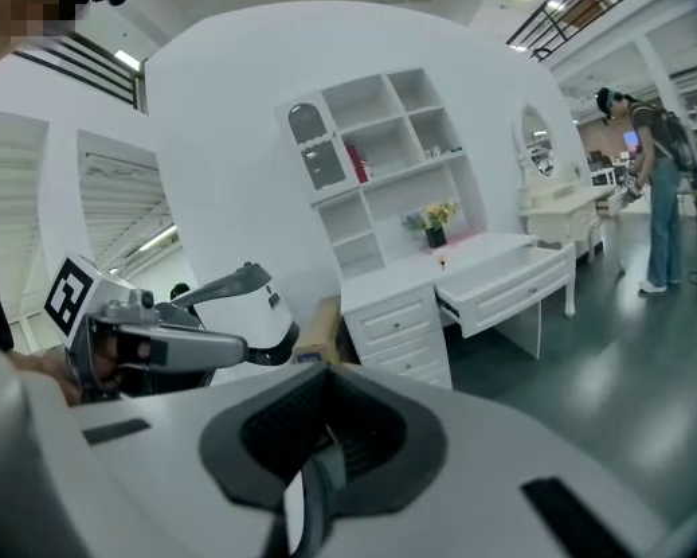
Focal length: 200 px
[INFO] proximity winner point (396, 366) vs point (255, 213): point (396, 366)
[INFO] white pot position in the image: not found
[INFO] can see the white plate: NO
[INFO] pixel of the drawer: (512, 284)
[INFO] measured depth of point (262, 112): 45 inches
